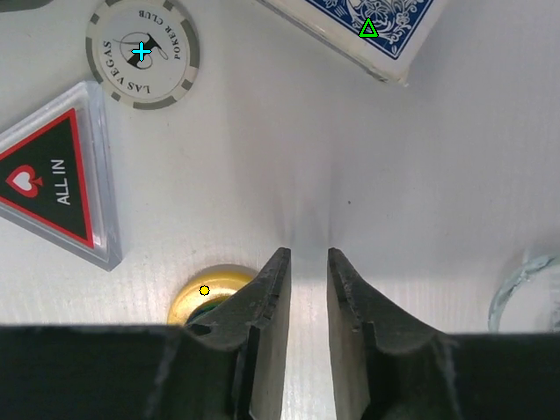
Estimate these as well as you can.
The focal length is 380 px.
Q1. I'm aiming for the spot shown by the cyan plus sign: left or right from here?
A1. In this image, the spot shown by the cyan plus sign sits on the gripper's left.

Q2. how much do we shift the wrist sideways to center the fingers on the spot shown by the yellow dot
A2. Relative to the jaws, the side-to-side position of the spot shown by the yellow dot is 1.7 in to the left.

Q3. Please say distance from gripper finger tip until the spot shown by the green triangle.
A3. The spot shown by the green triangle sits 3.3 in from the gripper's fingertips.

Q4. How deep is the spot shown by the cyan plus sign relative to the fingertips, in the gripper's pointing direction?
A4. For the fingertips to be even with the spot shown by the cyan plus sign, the arm must advance 1.9 in.

